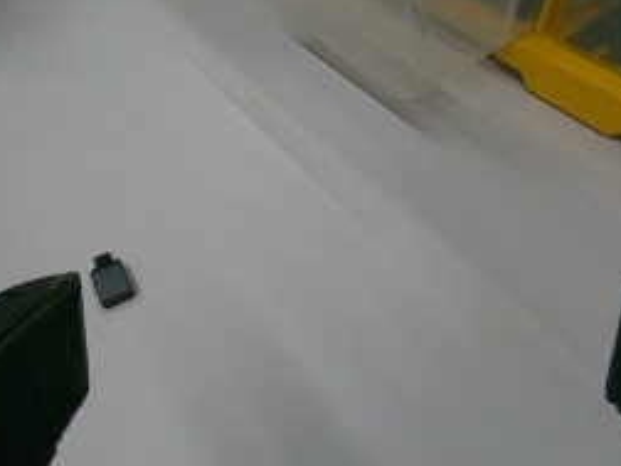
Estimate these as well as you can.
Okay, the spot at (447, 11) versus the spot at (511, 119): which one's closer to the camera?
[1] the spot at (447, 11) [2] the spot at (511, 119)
[1]

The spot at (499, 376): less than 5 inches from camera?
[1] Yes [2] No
[2]

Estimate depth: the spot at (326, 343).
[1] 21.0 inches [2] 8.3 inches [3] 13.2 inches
[2]

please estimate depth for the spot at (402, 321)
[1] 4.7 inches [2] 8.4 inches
[2]

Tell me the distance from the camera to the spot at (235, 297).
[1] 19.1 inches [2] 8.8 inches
[2]

